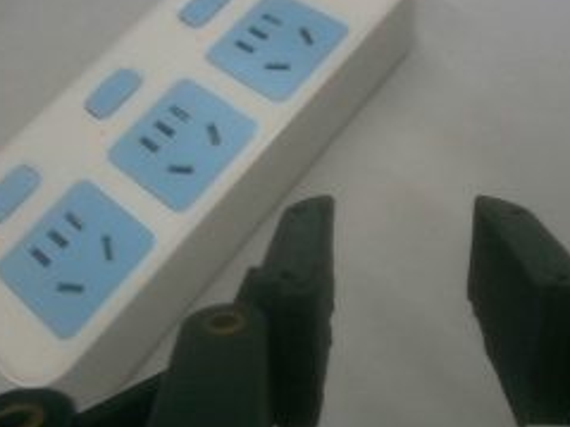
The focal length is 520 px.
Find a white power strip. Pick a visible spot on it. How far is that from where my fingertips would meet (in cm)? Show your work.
Where the fingertips would meet: pixel (397, 232), depth ~ 11.2 cm
White power strip: pixel (72, 251), depth ~ 13.9 cm
Forward = object depth - fingertip depth = 13.9 - 11.2 = 2.7 cm
Right of the fingertips ~ -8.5 cm
Down from the fingertips ~ 0.7 cm
Distance = sqrt(forward**2 + right**2 + down**2) = sqrt(2.7**2 + (-8.5)**2 + 0.7**2) = 8.9 cm
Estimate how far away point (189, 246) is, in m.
0.141
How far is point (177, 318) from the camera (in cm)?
15.6
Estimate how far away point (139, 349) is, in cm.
14.7
